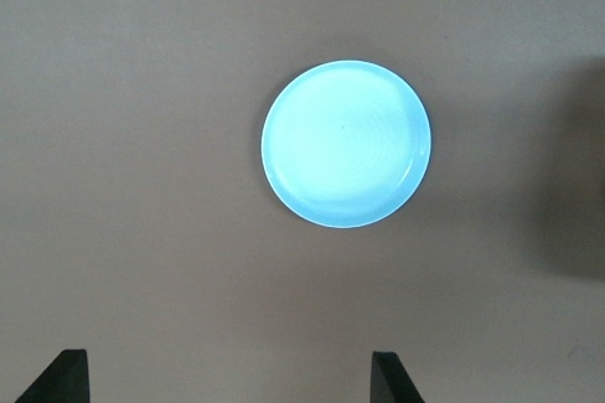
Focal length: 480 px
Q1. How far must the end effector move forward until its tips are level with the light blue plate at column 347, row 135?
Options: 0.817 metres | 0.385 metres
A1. 0.385 metres

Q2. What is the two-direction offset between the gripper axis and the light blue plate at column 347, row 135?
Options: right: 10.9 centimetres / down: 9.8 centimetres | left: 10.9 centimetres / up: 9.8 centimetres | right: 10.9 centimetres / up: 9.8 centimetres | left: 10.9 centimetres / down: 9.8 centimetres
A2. right: 10.9 centimetres / up: 9.8 centimetres

